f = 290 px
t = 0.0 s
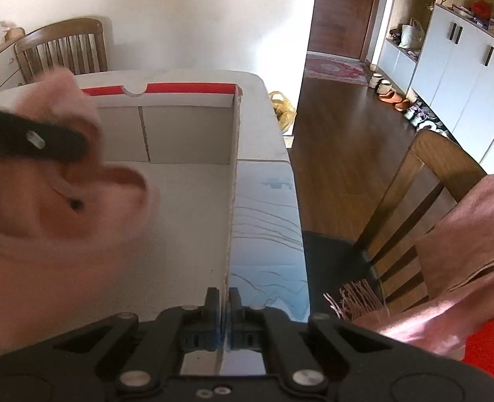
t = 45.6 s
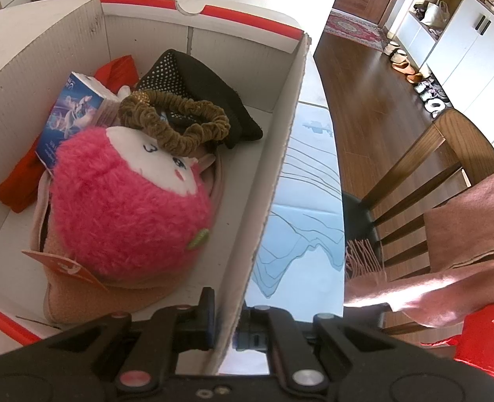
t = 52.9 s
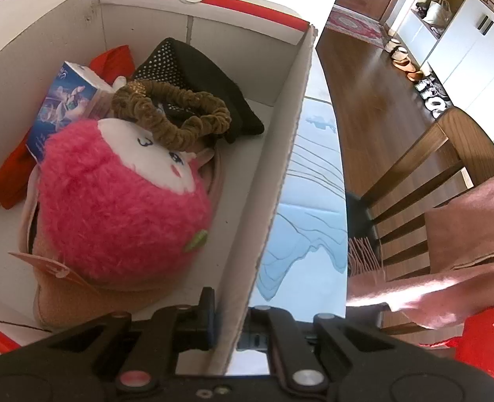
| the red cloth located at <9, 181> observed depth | 18.1 centimeters |
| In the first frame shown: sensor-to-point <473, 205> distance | 39.2 centimeters |
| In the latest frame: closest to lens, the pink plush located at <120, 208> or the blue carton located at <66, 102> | the pink plush |
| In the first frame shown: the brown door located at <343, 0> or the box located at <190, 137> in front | the box |
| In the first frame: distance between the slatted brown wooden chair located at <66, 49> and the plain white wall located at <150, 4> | 39.9 centimeters |
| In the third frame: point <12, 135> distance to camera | 18.3 centimeters |
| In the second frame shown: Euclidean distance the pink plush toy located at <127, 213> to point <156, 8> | 23.1 centimeters |
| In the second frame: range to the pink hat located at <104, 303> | 16.8 centimeters |
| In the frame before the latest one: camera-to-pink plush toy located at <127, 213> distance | 13.7 centimeters |
